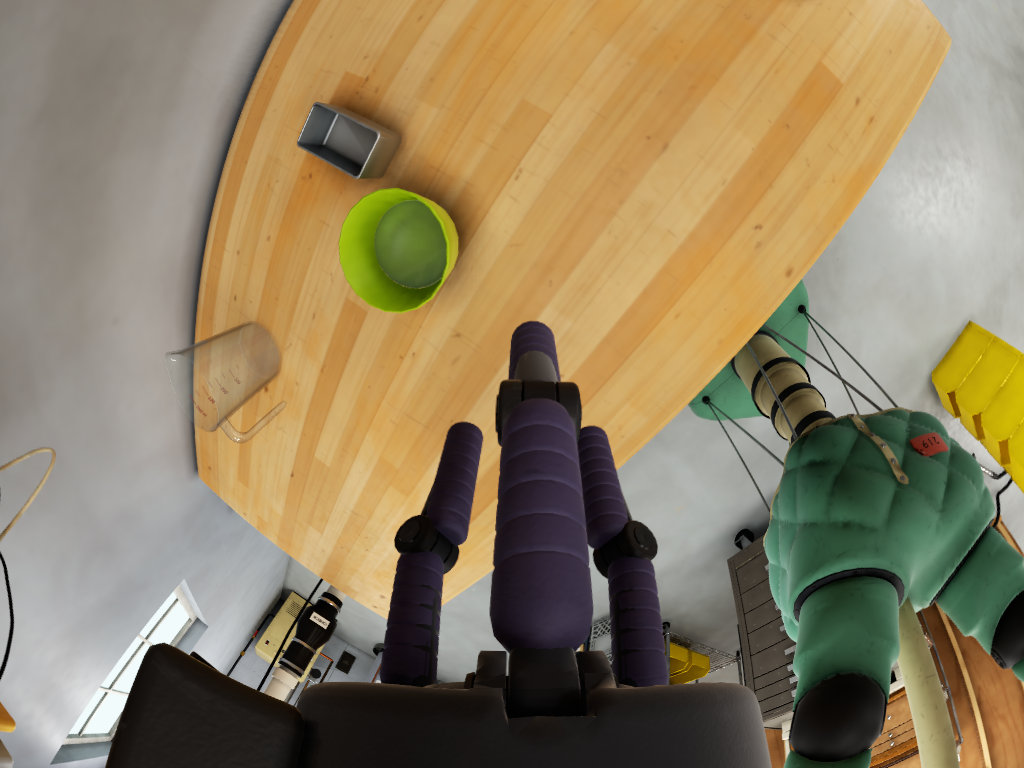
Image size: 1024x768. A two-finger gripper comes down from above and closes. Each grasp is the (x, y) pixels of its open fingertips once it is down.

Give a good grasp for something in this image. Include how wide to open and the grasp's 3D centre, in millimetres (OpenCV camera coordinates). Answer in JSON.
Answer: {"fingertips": [[333, 170], [375, 110]], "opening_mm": 83, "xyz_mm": [-169, -259, 334]}

